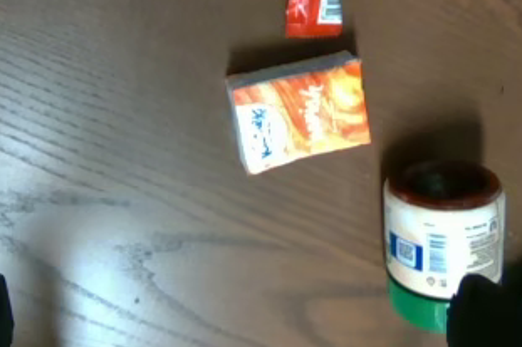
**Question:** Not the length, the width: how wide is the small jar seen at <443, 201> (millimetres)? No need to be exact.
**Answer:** 63 mm.

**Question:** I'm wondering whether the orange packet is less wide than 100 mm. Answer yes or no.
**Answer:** Yes.

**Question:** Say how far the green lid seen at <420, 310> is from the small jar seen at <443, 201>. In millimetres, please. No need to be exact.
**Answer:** 72 mm.

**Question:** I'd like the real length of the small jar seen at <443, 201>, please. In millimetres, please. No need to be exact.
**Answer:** 99 mm.

